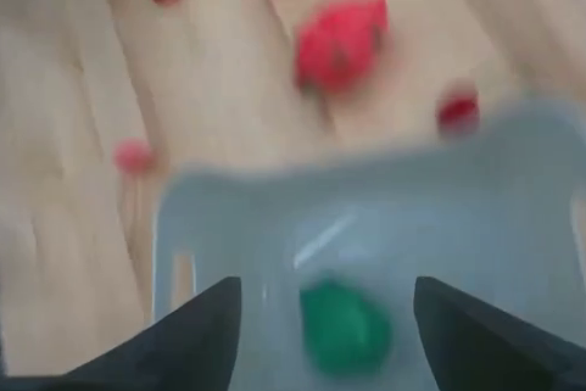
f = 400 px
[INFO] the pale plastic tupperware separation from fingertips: 14 centimetres
